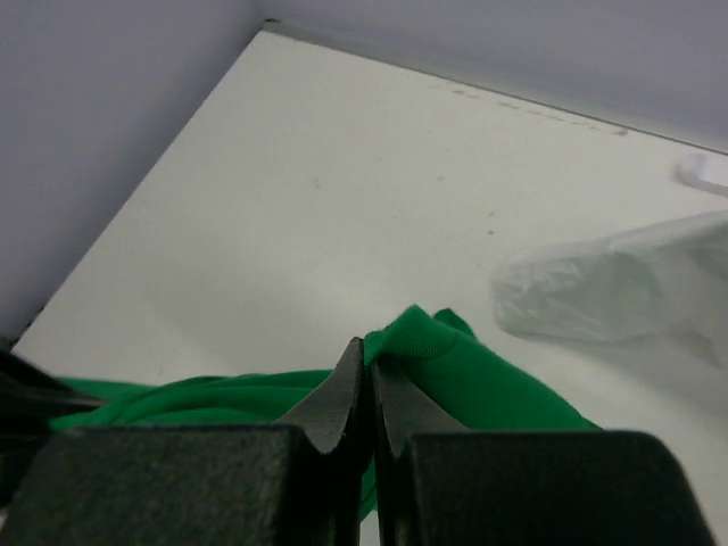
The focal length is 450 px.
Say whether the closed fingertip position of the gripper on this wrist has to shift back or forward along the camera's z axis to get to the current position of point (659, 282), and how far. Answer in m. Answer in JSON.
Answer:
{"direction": "forward", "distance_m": 0.170}

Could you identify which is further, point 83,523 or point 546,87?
point 546,87

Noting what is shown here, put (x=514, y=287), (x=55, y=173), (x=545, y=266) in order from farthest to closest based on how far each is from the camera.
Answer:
(x=55, y=173), (x=514, y=287), (x=545, y=266)

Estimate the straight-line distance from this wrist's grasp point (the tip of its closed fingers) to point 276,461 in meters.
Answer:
0.116

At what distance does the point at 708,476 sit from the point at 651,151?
378 mm

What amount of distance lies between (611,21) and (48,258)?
0.881 metres

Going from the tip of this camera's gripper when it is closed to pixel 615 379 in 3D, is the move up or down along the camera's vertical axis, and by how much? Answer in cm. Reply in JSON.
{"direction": "down", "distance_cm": 8.8}

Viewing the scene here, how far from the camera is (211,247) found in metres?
0.671

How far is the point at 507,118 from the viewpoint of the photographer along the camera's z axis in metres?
0.630

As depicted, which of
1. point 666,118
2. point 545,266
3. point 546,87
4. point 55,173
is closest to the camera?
point 545,266

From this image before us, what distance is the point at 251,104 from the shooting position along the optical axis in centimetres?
76.6

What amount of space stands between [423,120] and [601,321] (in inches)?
15.54

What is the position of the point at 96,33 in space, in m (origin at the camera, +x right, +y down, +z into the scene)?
(-0.407, -0.363, 0.650)

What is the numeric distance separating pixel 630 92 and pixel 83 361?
0.845 meters

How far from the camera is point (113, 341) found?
2.133 feet

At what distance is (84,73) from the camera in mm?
660

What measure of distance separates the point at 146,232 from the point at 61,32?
294mm

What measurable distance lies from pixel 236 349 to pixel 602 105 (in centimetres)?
59.5

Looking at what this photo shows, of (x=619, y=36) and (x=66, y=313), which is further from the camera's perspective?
(x=66, y=313)

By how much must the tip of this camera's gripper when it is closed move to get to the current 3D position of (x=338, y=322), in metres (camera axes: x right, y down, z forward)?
(-0.043, 0.036, 0.427)

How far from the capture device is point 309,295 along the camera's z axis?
601 mm

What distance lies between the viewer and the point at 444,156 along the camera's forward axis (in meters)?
0.632

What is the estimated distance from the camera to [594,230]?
21.29 inches

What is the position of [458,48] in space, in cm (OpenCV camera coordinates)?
(12.9, -34.8, 66.7)

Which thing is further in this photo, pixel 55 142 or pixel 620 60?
pixel 55 142

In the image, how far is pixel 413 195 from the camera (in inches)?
24.42

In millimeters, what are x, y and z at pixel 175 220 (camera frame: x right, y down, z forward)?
(-314, -96, 709)
